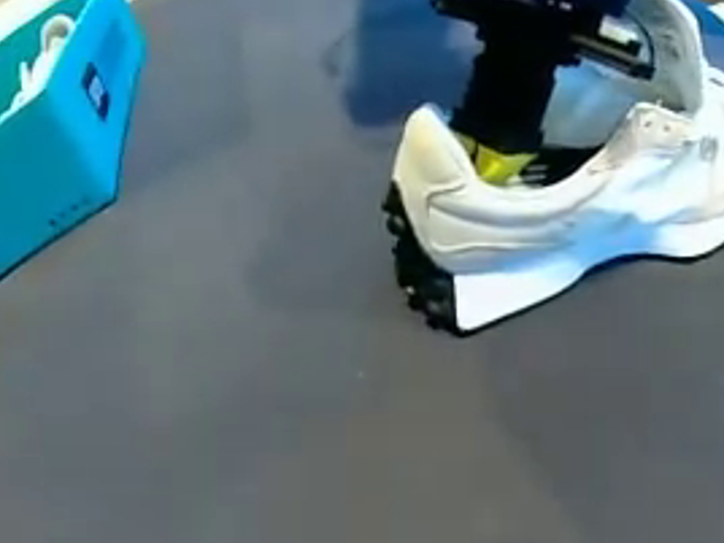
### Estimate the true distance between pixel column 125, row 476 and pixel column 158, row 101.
Around 43.1 cm, point to point.

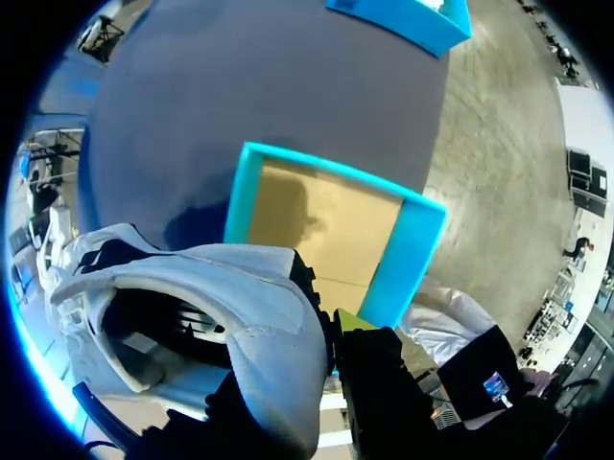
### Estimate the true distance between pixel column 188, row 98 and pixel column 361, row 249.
Around 48.8 cm, point to point.

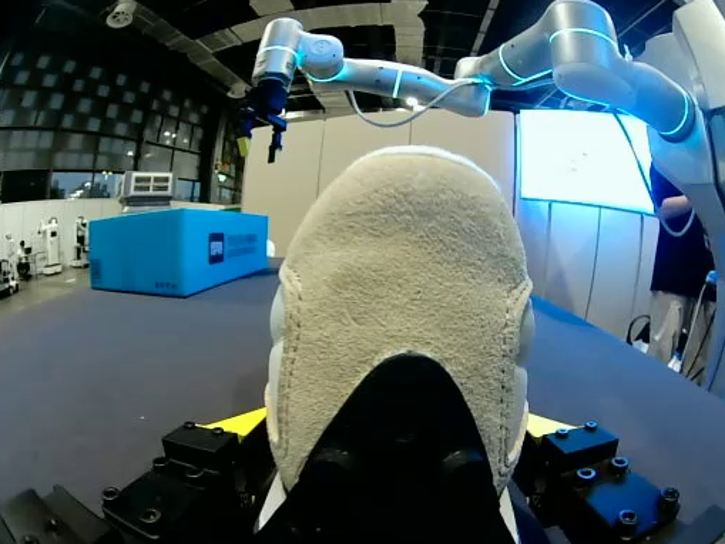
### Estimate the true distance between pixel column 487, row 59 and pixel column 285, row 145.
Around 236.2 cm, point to point.

